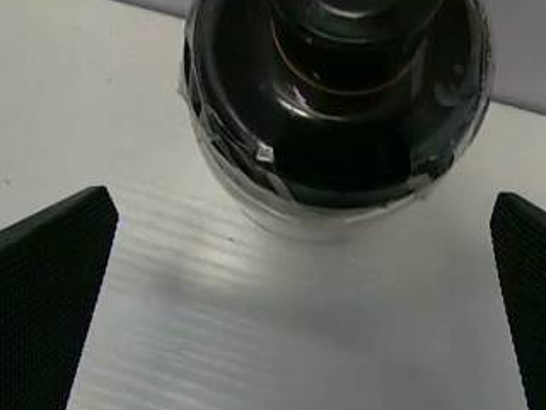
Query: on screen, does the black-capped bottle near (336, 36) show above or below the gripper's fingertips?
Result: above
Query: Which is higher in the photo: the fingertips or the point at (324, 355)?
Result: the fingertips
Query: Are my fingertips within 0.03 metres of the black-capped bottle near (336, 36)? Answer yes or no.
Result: no
